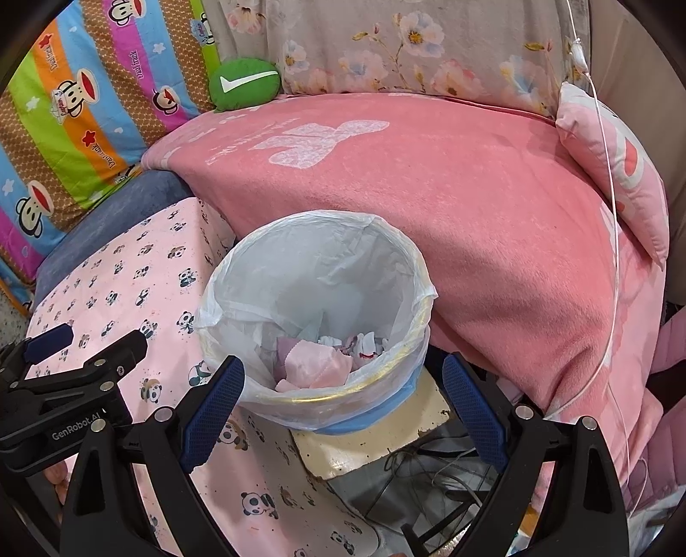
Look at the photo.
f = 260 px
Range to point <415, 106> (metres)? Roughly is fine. about 0.58 m
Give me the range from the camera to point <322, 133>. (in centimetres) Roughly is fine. about 49 cm
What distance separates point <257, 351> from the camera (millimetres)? about 342 mm
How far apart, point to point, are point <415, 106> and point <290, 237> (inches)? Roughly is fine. about 22 in
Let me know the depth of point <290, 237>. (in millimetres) about 354 mm
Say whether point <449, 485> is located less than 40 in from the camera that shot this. yes
